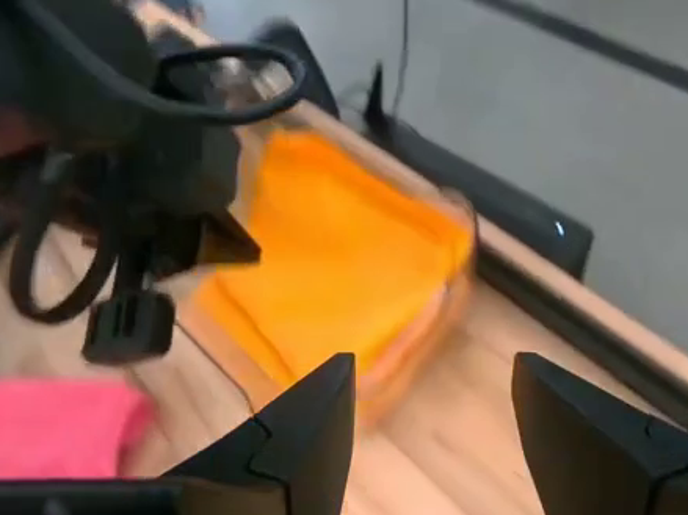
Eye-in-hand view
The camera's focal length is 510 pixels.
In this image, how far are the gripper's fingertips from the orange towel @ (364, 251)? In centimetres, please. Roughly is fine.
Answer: 29 cm
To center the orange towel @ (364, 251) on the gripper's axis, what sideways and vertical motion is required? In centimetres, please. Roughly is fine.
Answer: left: 4 cm, down: 6 cm
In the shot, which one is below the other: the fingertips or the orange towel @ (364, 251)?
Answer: the fingertips
